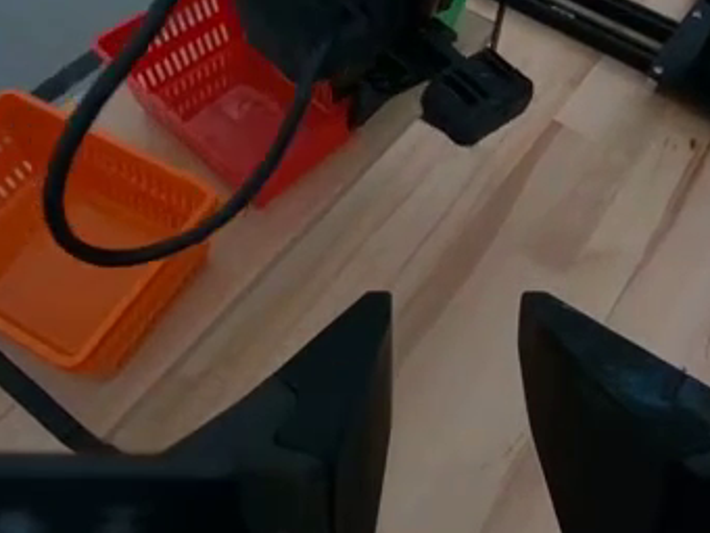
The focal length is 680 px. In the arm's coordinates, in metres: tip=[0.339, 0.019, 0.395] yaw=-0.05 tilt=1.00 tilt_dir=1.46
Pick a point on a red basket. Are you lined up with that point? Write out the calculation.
Red basket: at (211, 88)
Going straight down, the gripper lands: below the picture
Offset right in the picture ≈ -0.127 m
Offset up in the picture ≈ 0.308 m
Picture right, in the arm's axes = (cos(yaw), sin(yaw)) = (cos(-0.05), sin(-0.05)) = (0.999, -0.050)
Picture up, in the arm's axes = (-sin(yaw), cos(yaw)) = (0.050, 0.999)
Move = offset right × picture right + offset up × picture up = -0.127 × (0.999, -0.050) + 0.308 × (0.050, 0.999) = (-0.111, 0.314) m
Target = tip + move = (0.339, 0.019) + (-0.111, 0.314) = (0.228, 0.333) m
Length of the move = √((-0.111)² + 0.314²) = 0.333 m
Lined up (within 0.02 m)? 0.333 ≥ 0.02, so no
